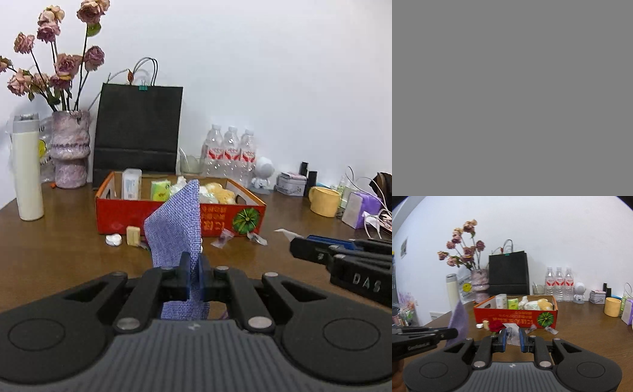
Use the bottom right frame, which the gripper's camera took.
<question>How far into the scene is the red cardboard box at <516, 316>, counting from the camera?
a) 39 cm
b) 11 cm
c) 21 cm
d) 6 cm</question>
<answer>a)</answer>
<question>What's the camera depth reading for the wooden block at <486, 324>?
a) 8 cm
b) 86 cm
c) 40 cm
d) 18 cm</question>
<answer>c)</answer>
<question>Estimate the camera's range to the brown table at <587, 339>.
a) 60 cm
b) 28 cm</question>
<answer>b)</answer>
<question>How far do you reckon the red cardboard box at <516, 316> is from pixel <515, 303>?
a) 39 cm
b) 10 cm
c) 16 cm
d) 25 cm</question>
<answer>c)</answer>
